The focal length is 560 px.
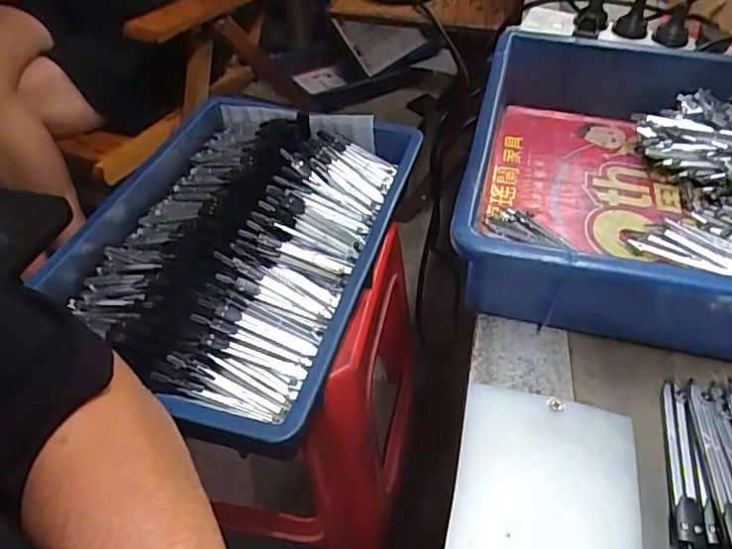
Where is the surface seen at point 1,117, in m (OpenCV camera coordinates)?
(-0.522, -0.226, 0.846)

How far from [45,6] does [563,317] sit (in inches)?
41.86

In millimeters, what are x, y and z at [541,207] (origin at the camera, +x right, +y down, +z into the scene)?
(135, -51, 427)

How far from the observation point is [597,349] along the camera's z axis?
1.145ft

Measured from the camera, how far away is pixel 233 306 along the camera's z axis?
500 mm

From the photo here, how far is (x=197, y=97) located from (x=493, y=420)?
93.3 cm

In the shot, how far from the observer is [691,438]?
0.30 meters

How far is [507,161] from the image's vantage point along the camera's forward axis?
0.47m

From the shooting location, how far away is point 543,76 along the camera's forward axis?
0.49 metres

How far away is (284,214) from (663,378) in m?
0.36

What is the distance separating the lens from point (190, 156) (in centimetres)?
67.5

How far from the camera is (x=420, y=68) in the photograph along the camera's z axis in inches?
56.11

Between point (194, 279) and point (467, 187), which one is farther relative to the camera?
point (194, 279)

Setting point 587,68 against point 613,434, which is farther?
point 587,68

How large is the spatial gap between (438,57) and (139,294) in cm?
106.4

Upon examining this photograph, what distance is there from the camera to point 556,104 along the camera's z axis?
0.51 meters

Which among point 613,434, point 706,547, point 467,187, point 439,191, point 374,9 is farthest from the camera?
point 439,191

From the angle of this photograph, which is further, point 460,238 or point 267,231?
point 267,231

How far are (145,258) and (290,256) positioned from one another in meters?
0.14

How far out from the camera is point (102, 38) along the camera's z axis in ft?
3.27

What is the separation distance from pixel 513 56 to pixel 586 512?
0.36 meters

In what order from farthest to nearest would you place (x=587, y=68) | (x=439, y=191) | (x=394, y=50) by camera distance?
1. (x=394, y=50)
2. (x=439, y=191)
3. (x=587, y=68)

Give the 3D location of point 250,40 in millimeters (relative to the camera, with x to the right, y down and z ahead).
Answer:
(-207, -421, 1029)
